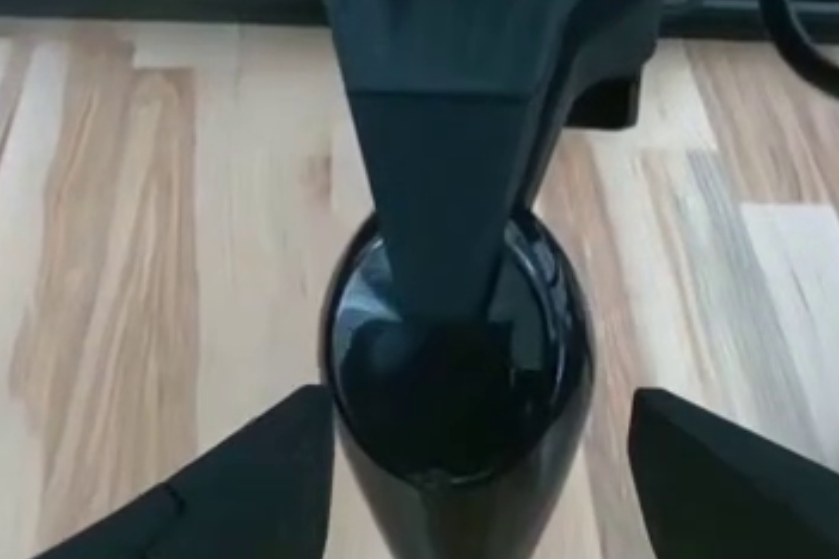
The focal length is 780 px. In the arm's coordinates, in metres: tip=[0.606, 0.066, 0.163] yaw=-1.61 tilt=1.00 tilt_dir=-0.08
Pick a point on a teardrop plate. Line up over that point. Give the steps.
Teardrop plate: at (452, 383)
Where the gripper would land: (485, 414)
Offset right in the picture ≈ -0.005 m
Offset up in the picture ≈ 0.001 m
Picture right, in the arm's axes = (cos(yaw), sin(yaw)) = (cos(-1.61), sin(-1.61)) = (-0.039, -0.999)
Picture up, in the arm's axes = (-sin(yaw), cos(yaw)) = (0.999, -0.039)
Move = offset right × picture right + offset up × picture up = -0.005 × (-0.039, -0.999) + 0.001 × (0.999, -0.039) = (0.001, 0.005) m
Target = tip + move = (0.606, 0.066) + (0.001, 0.005) = (0.607, 0.071) m
Length of the move = √(0.001² + 0.005²) = 0.005 m
Lined up already (within 0.02 m)? 0.005 < 0.02, so yes
